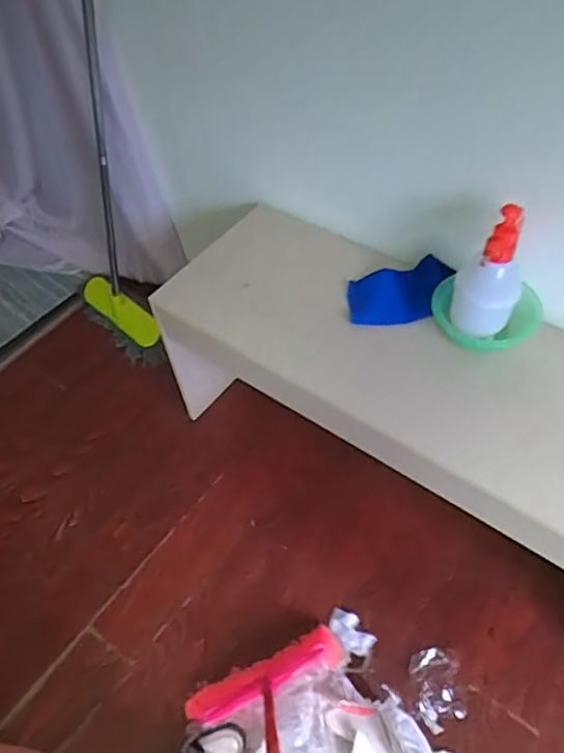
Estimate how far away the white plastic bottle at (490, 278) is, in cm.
108.3
